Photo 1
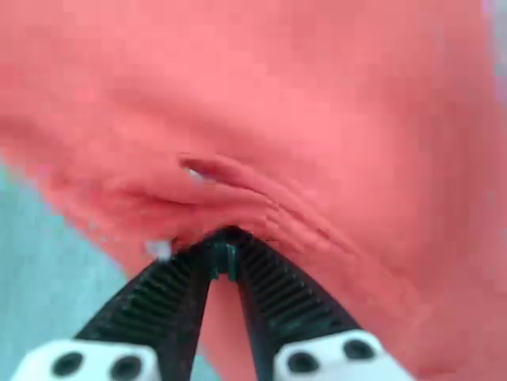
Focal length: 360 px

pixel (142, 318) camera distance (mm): 87
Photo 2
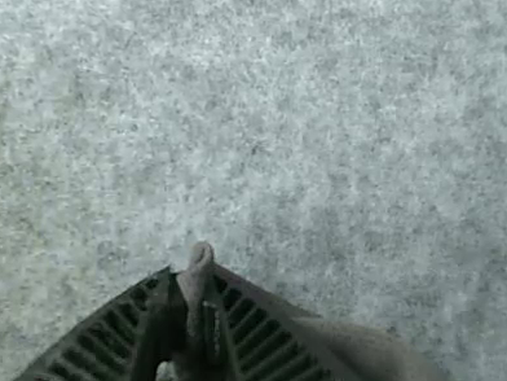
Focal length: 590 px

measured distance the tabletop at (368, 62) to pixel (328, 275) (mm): 51
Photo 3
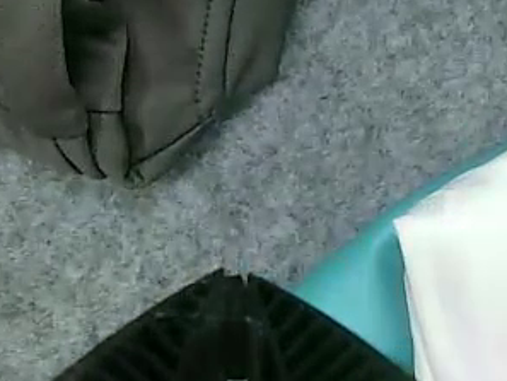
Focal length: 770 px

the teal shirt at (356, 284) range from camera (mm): 222
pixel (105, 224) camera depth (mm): 244
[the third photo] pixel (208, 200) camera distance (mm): 245
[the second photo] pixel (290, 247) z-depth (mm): 138
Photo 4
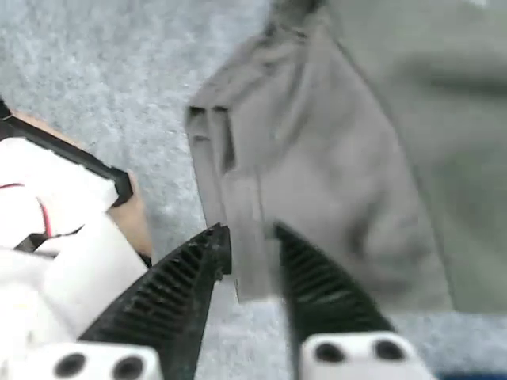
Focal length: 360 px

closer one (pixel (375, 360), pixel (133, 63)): pixel (375, 360)
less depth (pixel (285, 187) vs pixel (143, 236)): pixel (285, 187)
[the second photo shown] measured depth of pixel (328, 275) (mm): 136
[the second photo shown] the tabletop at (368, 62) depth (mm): 142
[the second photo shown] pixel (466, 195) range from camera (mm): 134
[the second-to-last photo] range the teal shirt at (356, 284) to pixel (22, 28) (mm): 112
